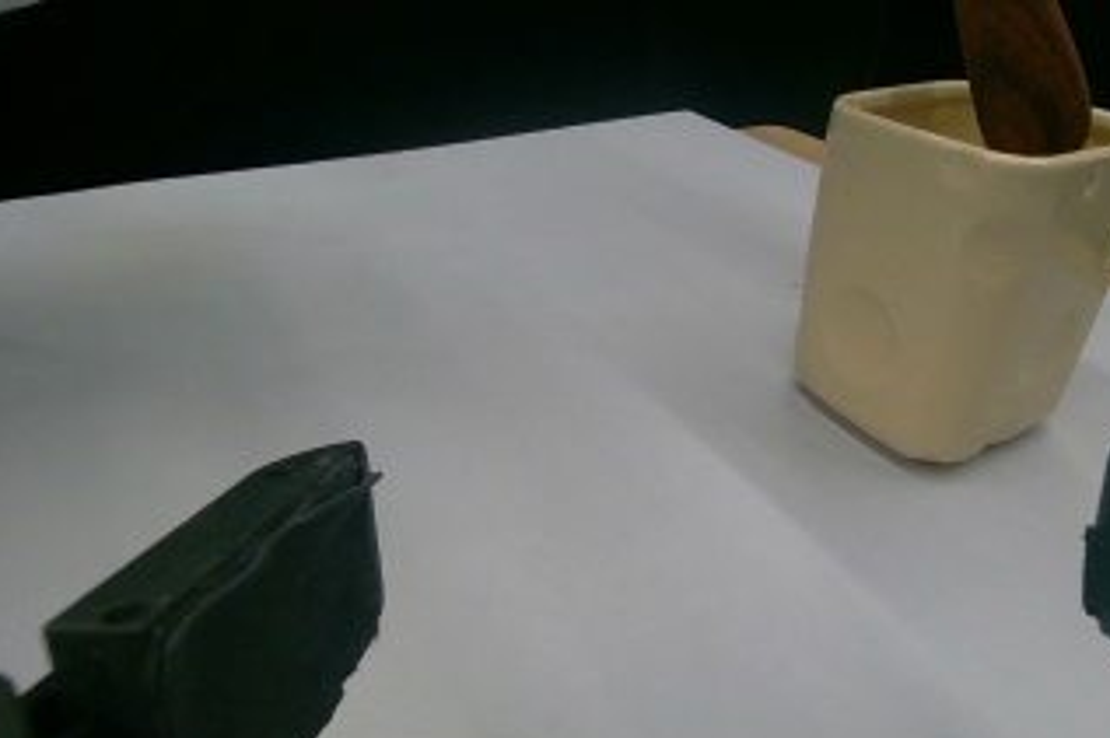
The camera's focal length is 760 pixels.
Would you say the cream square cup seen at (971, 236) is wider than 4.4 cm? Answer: Yes
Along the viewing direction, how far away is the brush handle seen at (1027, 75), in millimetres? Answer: The brush handle seen at (1027, 75) sits about 220 mm away.
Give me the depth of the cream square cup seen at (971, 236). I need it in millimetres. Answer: 213 mm or so.
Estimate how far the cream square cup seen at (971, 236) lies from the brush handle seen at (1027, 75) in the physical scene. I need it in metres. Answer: Somewhere around 0.053 m.
